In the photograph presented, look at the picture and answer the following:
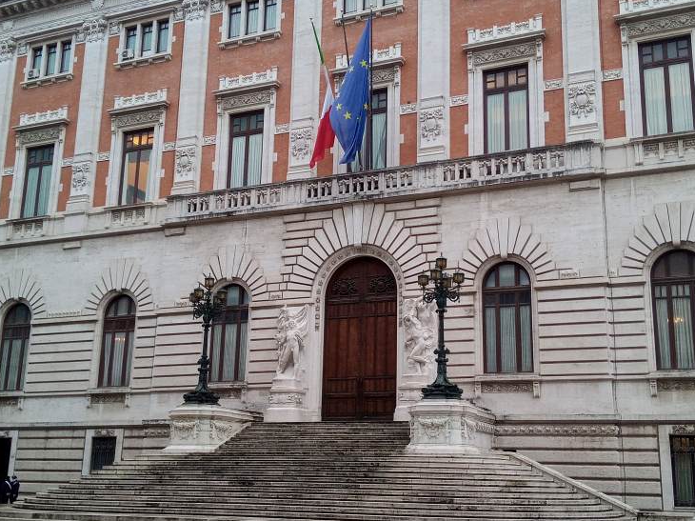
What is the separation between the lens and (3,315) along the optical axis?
105 ft

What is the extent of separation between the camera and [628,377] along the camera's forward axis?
22.2 m

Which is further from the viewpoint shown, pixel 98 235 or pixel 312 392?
pixel 98 235

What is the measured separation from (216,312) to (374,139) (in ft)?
24.4

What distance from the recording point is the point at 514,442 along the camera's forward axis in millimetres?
22803

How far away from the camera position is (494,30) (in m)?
26.2

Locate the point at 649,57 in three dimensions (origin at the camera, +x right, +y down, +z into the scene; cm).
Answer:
(856, -574, 2433)

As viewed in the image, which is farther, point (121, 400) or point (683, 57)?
point (121, 400)

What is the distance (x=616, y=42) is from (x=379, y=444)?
519 inches

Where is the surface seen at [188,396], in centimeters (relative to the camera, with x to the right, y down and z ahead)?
(-453, 387, 2458)

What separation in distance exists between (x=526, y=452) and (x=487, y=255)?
18.1ft

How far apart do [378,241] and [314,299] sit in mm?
2712

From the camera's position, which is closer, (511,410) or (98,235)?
(511,410)

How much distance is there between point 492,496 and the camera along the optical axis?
18.1 metres

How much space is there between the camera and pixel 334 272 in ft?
87.9

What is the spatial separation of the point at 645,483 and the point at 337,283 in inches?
418

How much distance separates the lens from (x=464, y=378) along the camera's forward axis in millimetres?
23747

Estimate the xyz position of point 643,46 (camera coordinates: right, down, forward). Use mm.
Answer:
(8421, -6100, 24488)

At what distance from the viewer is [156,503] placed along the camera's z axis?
20.5 m

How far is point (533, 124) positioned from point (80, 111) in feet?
56.2

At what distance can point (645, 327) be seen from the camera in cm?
2237
